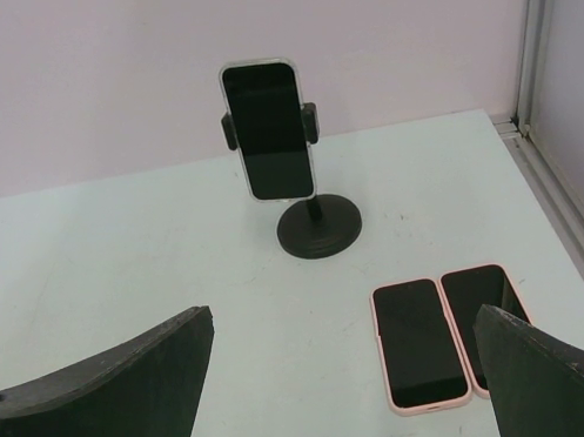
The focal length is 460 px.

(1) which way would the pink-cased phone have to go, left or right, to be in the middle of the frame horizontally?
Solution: left
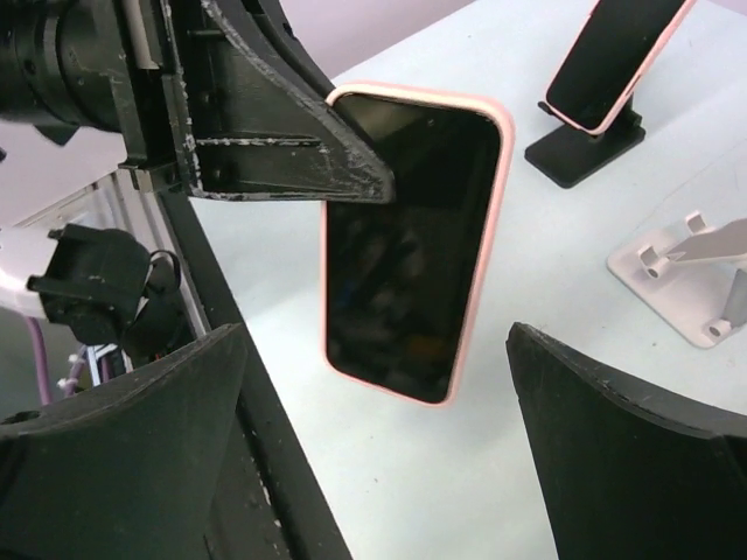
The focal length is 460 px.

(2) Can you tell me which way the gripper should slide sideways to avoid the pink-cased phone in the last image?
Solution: left
